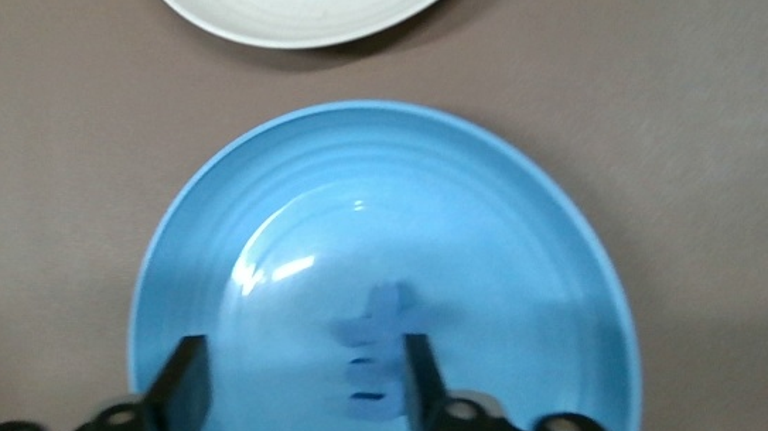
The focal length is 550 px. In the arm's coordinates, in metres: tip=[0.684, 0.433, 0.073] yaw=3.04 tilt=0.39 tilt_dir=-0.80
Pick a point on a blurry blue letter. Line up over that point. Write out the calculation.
Blurry blue letter: at (374, 341)
Spot straight below the gripper: (364, 320)
Error right in the picture ≈ 0.004 m
Error up in the picture ≈ -0.009 m
Picture right, in the arm's axes = (cos(yaw), sin(yaw)) = (cos(3.04), sin(3.04)) = (-0.995, 0.101)
Picture up, in the arm's axes = (-sin(yaw), cos(yaw)) = (-0.101, -0.995)
Move = error right × picture right + error up × picture up = 0.004 × (-0.995, 0.101) + (-0.009) × (-0.101, -0.995) = (-0.003, 0.009) m
New position = tip + move = (0.684, 0.433) + (-0.003, 0.009) = (0.681, 0.442) m
Length of the move = √((-0.003)² + 0.009²) = 0.009 m
Lined up before the move (within 0.02 m)? 0.009 < 0.02, so yes
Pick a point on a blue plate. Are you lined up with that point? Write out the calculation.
Blue plate: at (195, 240)
Spot straight below the gripper: (364, 320)
Error right in the picture ≈ -0.073 m
Error up in the picture ≈ 0.034 m
Picture right, in the arm's axes = (cos(yaw), sin(yaw)) = (cos(3.04), sin(3.04)) = (-0.995, 0.101)
Picture up, in the arm's axes = (-sin(yaw), cos(yaw)) = (-0.101, -0.995)
Move = error right × picture right + error up × picture up = -0.073 × (-0.995, 0.101) + 0.034 × (-0.101, -0.995) = (0.069, -0.041) m
New position = tip + move = (0.684, 0.433) + (0.069, -0.041) = (0.753, 0.392) m
Length of the move = √(0.069² + (-0.041)²) = 0.080 m
Lined up (within 0.02 m)? 0.080 ≥ 0.02, so no
